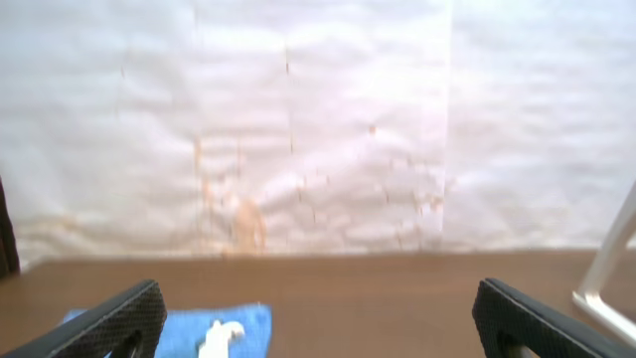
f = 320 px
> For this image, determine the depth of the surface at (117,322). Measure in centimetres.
8 centimetres.
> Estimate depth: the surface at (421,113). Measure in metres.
0.60 metres.
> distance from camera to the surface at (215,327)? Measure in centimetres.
42 centimetres.
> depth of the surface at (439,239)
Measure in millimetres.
645 millimetres.
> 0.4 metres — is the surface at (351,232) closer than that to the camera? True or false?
False.
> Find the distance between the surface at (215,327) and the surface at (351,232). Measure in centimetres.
31 centimetres.
